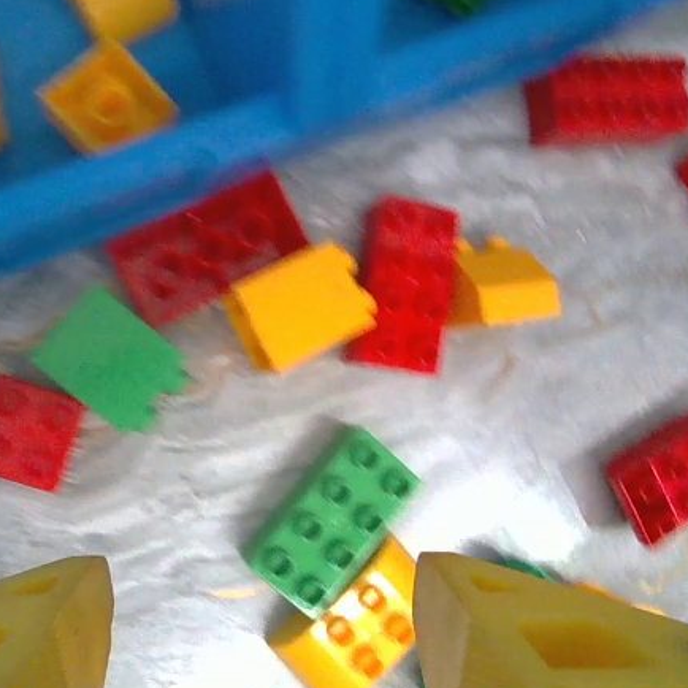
From the camera's view, can you rule out the flat-faced green block at (108, 357) being to the left of the long red studded brick at (401, 275)? Answer: no
Suppose the picture is drawn on a screen starting at its top row. Which shows up first, the yellow-orange studded brick at (346, 649) or the long red studded brick at (401, 275)? Answer: the long red studded brick
Imagine a barrier running down the left edge of the frame. Which would be nearer to it sideways, the flat-faced green block at (108, 357) or the green eight-stud brick at (333, 519)? Answer: the flat-faced green block
If you traced a finger across the picture starting from its right side, would it hit the green eight-stud brick at (333, 519) after the square red brick at (210, 259)? Answer: no
If the long red studded brick at (401, 275) were moved slightly leftward in the frame, would it get farther from the square red brick at (210, 259) in the image? Answer: no
If this photo were turned upside down, which would then appear lower in it: the smooth-sided yellow-orange block at (294, 305) or the yellow-orange studded brick at (346, 649)? Answer: the smooth-sided yellow-orange block
